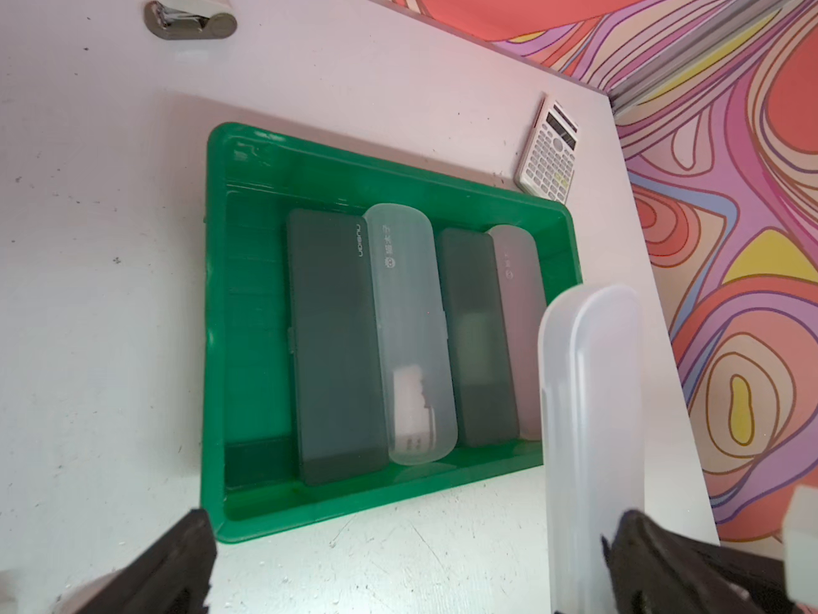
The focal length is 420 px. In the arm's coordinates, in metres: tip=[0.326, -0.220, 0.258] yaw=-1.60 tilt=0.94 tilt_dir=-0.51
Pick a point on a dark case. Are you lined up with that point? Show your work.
Dark case: pixel (334, 348)
Going straight down, the gripper lands at: (222, 479)
Gap right in the image ≈ 0.064 m
Gap up in the image ≈ 0.087 m
Image right, in the arm's axes = (cos(yaw), sin(yaw)) = (cos(-1.60), sin(-1.60)) = (-0.029, -1.000)
Image up, in the arm's axes = (-sin(yaw), cos(yaw)) = (1.000, -0.029)
Move = gap right · image right + gap up · image up = 0.064 · (-0.029, -1.000) + 0.087 · (1.000, -0.029) = (0.085, -0.067) m
Goal = tip + move = (0.326, -0.220) + (0.085, -0.067) = (0.411, -0.287) m
Length of the move = √(0.085² + (-0.067)²) = 0.108 m
Lined up (within 0.02 m)? 0.108 ≥ 0.02, so no
